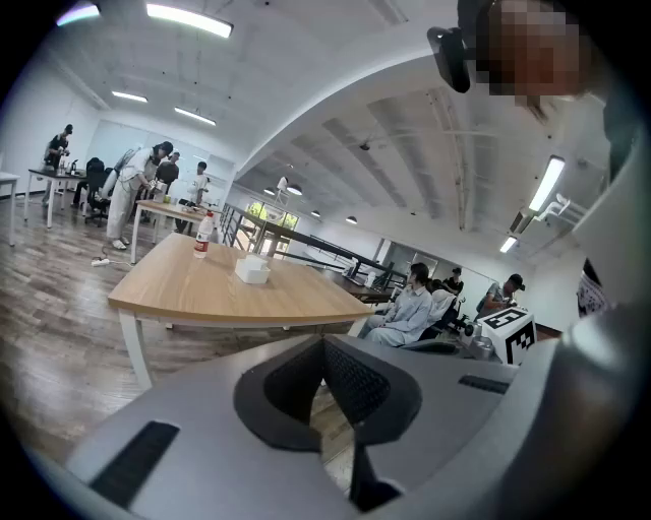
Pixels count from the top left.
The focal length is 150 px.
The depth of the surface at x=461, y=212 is 336.5 centimetres.
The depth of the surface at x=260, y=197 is 603.4 centimetres.
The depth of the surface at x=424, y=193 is 378.4 centimetres.
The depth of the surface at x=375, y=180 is 422.9 centimetres.
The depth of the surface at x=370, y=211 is 611.7 centimetres.
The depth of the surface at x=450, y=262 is 435.9 centimetres.
